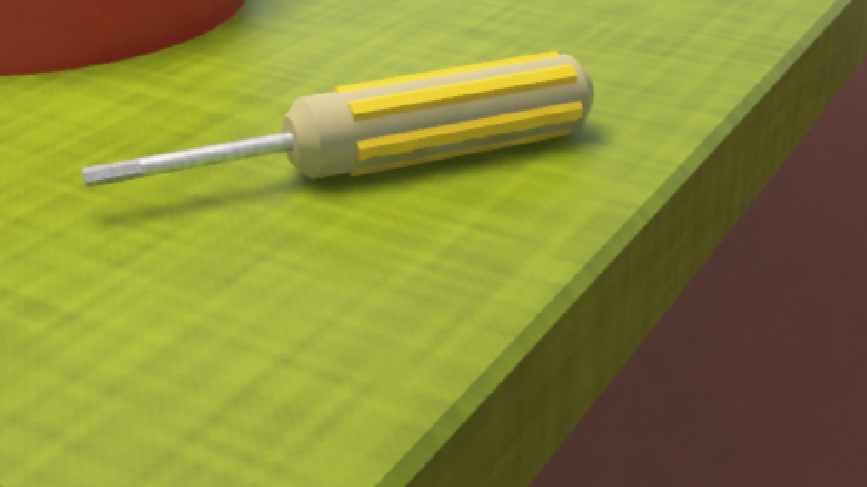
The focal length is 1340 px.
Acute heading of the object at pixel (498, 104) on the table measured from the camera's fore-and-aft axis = 64°
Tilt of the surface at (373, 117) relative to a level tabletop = 68°
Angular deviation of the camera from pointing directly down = 62°
